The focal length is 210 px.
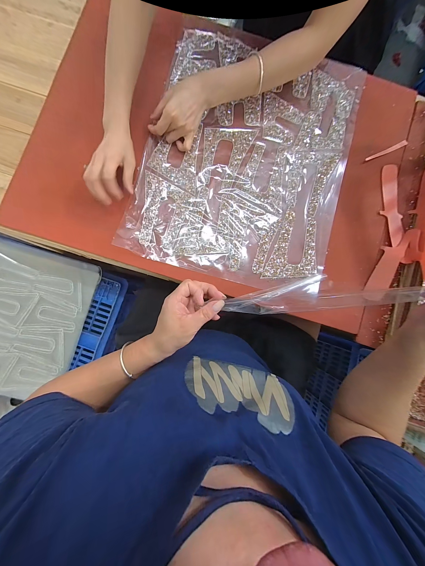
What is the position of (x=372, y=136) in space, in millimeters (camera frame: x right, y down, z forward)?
(372, -341, 480)

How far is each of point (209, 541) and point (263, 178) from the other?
1.734ft

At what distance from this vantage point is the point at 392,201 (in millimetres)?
471

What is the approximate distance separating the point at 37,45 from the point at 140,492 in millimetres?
820

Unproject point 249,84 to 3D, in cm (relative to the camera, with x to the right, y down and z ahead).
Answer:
(7.1, -38.7, 40.3)

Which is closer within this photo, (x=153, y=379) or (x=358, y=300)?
(x=153, y=379)

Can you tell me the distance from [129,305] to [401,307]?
0.755 meters

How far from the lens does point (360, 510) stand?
0.187 meters

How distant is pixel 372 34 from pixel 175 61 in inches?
22.46

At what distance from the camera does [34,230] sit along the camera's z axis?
0.427 metres

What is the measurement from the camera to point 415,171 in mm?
481

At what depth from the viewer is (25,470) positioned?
0.158m

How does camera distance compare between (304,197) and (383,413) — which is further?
(304,197)

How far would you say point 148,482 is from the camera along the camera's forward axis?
0.517ft

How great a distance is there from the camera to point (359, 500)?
0.644 feet

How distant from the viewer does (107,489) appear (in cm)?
15.0

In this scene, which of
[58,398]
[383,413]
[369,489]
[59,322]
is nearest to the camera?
[369,489]

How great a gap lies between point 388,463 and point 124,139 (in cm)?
63.8

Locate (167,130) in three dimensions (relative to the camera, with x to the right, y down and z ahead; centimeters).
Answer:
(-9.4, -31.6, 42.9)

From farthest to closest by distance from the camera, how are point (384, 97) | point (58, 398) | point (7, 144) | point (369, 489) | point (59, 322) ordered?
point (59, 322) > point (384, 97) > point (7, 144) > point (58, 398) > point (369, 489)

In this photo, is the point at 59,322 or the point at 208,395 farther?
the point at 59,322

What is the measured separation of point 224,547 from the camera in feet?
0.462

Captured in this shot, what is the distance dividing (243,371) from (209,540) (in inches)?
7.29
